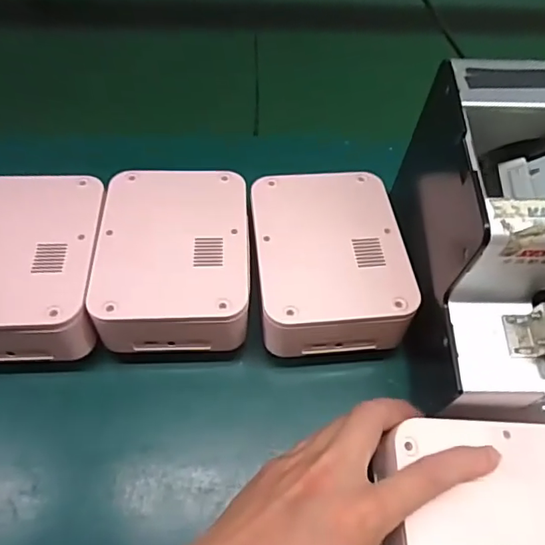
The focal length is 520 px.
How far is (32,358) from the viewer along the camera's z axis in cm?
33.0

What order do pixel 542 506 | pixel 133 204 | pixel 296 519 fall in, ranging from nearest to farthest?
pixel 296 519 → pixel 542 506 → pixel 133 204

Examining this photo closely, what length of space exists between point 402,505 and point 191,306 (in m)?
0.157

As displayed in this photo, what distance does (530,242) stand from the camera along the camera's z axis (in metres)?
0.247

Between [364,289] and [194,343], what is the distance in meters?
0.114

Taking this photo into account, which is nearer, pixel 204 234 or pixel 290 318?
pixel 290 318

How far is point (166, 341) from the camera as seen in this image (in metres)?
0.333

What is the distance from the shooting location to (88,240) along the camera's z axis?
1.110ft

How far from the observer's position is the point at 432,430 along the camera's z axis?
0.287 meters

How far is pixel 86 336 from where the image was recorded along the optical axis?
32.4 cm

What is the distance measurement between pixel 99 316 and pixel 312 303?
0.127 m

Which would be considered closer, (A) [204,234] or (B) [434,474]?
(B) [434,474]

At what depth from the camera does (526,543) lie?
263mm

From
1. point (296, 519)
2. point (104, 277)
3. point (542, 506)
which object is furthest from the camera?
point (104, 277)

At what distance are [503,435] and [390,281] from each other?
10.8 centimetres

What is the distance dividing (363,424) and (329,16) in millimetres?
529

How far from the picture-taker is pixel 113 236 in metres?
0.342

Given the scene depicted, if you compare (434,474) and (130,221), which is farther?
(130,221)

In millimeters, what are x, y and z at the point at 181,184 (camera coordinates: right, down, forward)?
(-65, -63, 371)

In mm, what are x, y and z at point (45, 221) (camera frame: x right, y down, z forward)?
(-151, -34, 346)

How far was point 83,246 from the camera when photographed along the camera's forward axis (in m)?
0.334

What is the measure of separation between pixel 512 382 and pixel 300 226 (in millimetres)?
160

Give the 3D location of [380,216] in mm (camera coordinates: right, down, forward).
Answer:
(74, -38, 358)
